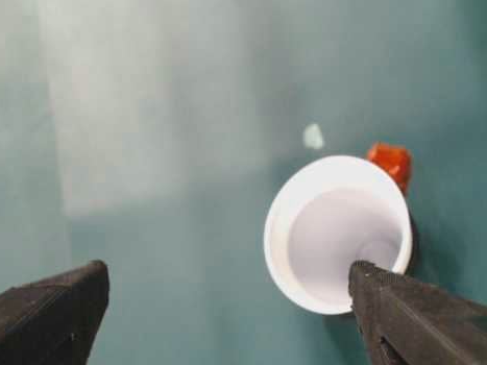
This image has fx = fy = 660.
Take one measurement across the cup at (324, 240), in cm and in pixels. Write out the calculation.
Real span ≈ 8.0 cm
Opposite edges: (272, 279), (399, 186)
Span in pixels = √((399 - 272)² + (279 - 186)²) = 157 px
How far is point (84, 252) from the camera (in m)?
0.461
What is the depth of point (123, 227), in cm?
45.9
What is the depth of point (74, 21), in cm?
50.4
